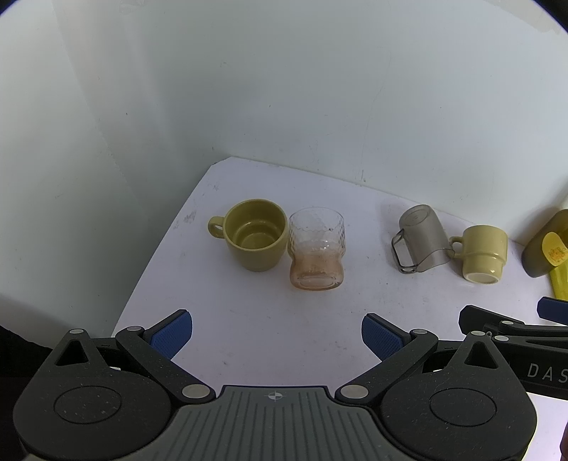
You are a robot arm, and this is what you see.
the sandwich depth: Not found
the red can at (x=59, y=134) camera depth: Red can not found
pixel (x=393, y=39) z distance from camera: 0.250 meters
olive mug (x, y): (x=256, y=233)
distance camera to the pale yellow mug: 0.327 meters
